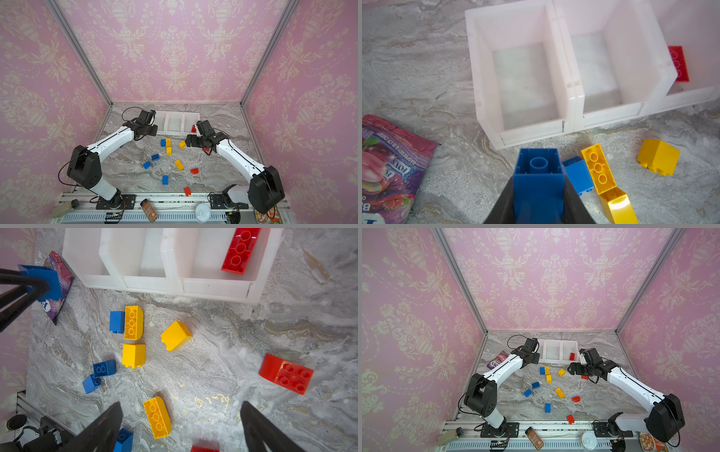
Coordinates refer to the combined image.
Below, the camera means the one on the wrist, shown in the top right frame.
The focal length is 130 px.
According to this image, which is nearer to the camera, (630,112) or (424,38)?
(630,112)

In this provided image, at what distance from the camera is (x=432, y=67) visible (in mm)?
239

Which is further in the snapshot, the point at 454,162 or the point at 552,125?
the point at 454,162

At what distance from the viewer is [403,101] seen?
22.8 centimetres

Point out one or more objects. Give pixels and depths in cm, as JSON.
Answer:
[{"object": "blue brick", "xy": [537, 180], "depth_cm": 7.8}]

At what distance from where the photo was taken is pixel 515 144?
0.19 m

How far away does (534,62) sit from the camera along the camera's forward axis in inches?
9.42

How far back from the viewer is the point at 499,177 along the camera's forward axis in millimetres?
210

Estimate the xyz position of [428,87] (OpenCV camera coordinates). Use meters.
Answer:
(-0.207, -0.039, 0.233)

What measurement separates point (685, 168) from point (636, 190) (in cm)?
9.5

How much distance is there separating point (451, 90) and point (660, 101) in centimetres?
34.5

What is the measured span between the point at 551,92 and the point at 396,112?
281mm

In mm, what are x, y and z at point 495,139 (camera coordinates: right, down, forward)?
(-61, 38, 174)

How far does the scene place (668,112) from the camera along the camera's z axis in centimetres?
23.2

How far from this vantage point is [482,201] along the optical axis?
0.670 feet

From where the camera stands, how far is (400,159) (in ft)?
0.60

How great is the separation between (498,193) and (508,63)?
215 mm

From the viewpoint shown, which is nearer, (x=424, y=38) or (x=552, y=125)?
(x=552, y=125)
